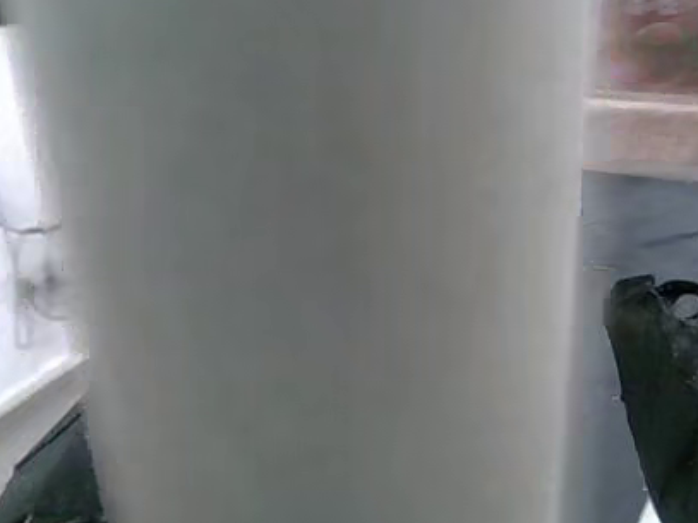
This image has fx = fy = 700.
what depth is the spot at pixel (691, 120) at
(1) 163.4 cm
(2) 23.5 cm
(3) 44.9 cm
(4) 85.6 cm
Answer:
4
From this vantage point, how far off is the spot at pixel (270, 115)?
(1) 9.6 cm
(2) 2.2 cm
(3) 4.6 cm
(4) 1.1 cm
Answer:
3
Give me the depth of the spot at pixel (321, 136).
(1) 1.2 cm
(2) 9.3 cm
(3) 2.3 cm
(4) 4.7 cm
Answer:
4
